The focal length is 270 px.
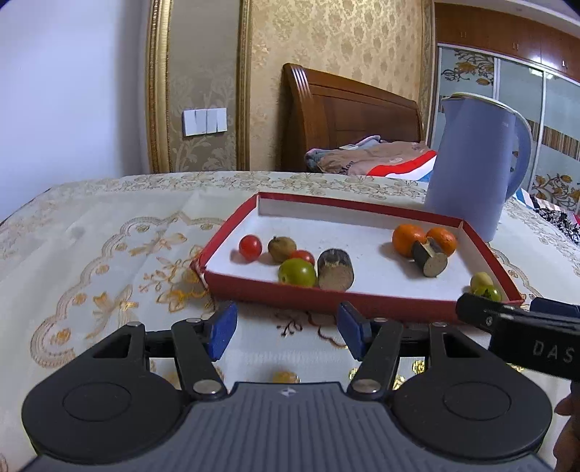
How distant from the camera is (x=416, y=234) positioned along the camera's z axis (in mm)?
300

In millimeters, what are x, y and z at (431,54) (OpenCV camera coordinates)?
(1641, -2128, 2215)

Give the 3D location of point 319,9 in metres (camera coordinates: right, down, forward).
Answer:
(0.168, -1.238, 1.050)

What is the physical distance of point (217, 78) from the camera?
32.91 inches

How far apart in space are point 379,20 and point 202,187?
1.993 meters

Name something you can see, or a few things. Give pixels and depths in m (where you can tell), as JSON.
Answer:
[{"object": "brown fruit", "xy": [282, 249], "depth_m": 0.284}, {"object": "red-rimmed white tray", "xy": [363, 307]}, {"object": "wooden headboard", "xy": [344, 109], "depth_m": 1.359}, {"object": "embroidered cream cloth", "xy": [109, 261], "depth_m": 0.279}, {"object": "green tomato", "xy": [297, 272], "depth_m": 0.240}, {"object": "blue kettle", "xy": [471, 182], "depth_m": 0.349}]

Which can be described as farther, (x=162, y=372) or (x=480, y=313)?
(x=162, y=372)

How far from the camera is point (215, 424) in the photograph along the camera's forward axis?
0.154 feet

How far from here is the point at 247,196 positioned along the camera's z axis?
1.539ft

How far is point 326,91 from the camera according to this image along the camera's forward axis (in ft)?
4.028

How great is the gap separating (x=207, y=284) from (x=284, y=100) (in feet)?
3.816

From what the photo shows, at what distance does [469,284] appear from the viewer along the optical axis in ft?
0.886

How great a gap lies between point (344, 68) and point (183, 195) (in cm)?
142.5

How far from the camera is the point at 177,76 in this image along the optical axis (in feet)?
2.382

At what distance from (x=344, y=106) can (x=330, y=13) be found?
1.943 feet

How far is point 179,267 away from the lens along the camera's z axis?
28.1 centimetres

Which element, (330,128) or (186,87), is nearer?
(186,87)
